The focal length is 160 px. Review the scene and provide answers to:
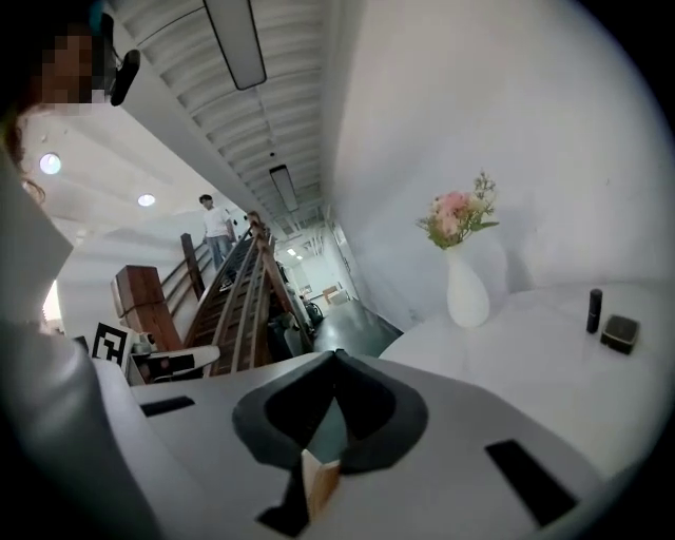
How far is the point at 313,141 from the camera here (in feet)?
5.392

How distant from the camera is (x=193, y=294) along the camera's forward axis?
209.5cm

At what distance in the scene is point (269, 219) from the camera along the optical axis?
3062mm

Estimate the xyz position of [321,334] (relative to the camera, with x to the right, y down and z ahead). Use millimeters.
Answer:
(-293, 1132, 2769)

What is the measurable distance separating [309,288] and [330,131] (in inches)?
136.02

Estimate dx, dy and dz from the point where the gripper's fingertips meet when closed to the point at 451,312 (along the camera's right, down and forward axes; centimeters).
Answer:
(28.6, 4.5, 22.8)

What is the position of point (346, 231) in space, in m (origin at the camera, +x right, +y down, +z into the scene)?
(0.136, -0.612, 2.337)

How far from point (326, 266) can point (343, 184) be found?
279.2cm

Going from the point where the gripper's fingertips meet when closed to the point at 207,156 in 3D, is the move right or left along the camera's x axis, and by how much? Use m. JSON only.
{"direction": "left", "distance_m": 1.188}

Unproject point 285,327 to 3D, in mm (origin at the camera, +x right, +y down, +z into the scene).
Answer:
(-591, 626, 1711)

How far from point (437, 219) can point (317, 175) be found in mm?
2688

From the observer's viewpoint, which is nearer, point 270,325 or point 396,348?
point 396,348

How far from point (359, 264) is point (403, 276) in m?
1.218

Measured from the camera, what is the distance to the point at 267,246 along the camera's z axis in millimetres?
2324

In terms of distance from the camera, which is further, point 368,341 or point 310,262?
point 310,262

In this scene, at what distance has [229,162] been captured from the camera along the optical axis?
4.560 ft

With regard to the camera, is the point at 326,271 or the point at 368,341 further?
the point at 326,271

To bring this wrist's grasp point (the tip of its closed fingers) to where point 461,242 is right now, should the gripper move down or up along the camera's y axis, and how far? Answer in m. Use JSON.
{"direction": "up", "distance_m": 0.116}

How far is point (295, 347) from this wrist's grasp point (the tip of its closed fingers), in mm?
1890

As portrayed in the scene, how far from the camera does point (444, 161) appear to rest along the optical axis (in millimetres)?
463

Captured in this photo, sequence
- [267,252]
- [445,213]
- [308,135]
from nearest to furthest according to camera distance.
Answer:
[445,213] → [308,135] → [267,252]

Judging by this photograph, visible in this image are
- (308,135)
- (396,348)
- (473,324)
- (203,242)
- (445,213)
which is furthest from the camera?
(203,242)

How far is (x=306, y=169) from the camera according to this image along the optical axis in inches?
84.60

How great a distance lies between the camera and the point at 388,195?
933mm

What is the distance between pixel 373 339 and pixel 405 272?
119.8cm

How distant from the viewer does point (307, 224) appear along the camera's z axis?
388.8cm

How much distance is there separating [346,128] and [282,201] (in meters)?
2.121
